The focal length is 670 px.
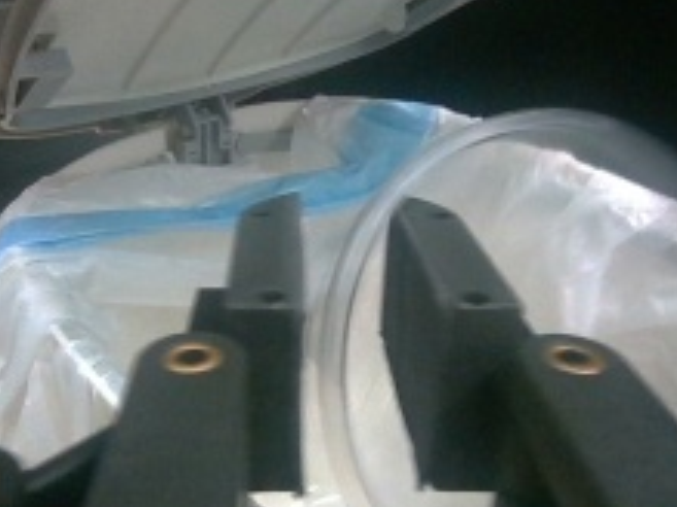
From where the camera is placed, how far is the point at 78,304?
154 mm

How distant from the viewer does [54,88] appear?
150 millimetres

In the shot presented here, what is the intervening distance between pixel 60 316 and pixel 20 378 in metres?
0.016

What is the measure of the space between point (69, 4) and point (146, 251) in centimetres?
6.9

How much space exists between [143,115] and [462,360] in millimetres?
172

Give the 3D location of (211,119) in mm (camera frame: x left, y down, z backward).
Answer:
(46, -48, -237)

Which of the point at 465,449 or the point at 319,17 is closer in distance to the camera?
the point at 465,449

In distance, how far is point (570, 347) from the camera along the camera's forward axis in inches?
3.07

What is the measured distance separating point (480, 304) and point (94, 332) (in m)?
0.096

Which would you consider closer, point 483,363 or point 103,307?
point 483,363

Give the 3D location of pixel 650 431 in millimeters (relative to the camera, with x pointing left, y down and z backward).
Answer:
(-29, 16, -65)

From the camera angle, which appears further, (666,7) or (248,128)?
(666,7)

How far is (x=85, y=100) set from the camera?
0.192 metres

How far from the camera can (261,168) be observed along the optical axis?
0.242 metres

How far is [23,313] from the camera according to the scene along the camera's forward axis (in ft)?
0.487

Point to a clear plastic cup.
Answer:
(536,190)

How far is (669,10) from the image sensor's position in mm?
829

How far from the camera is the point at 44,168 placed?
1.026 m
